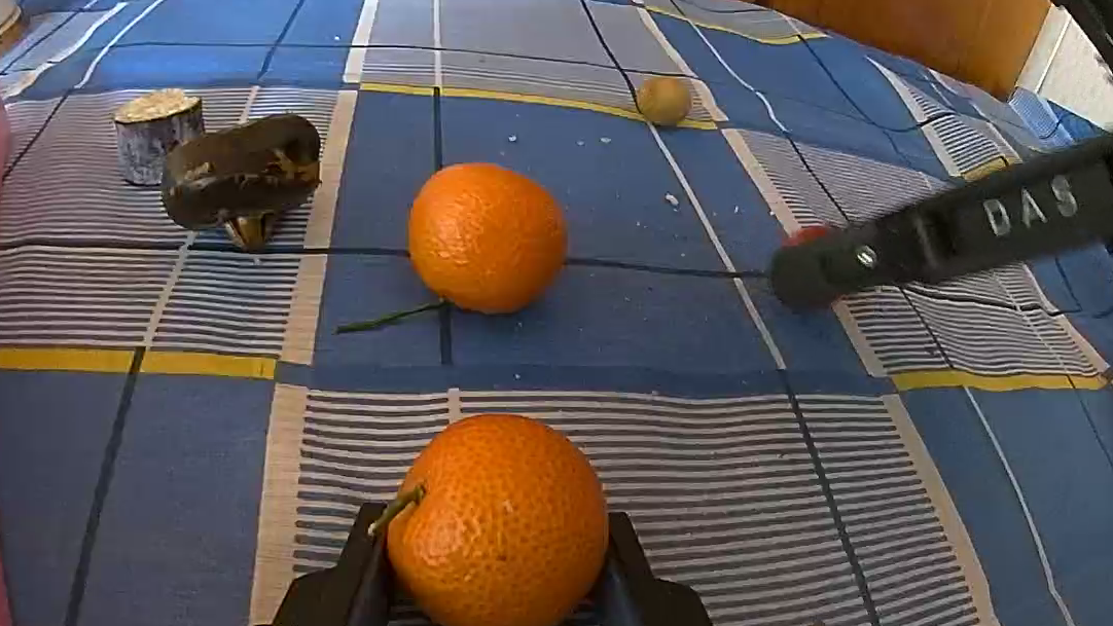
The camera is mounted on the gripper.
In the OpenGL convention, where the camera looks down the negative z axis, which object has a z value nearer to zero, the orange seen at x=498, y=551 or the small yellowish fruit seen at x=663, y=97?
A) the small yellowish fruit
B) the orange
B
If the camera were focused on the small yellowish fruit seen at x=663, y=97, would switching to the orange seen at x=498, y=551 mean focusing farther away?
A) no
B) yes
A
